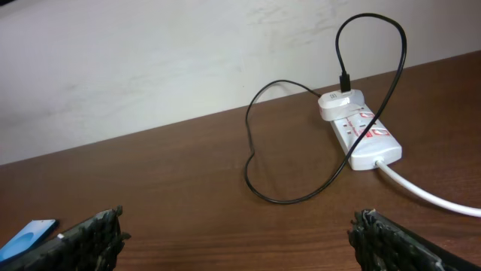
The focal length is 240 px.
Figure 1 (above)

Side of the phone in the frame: left.
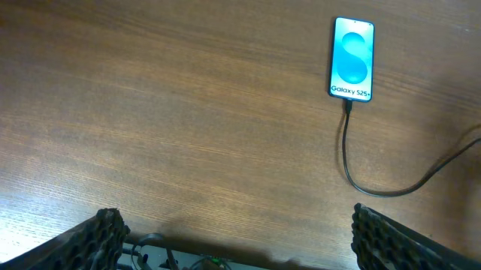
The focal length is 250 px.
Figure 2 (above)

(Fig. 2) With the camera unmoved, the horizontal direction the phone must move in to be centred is left.
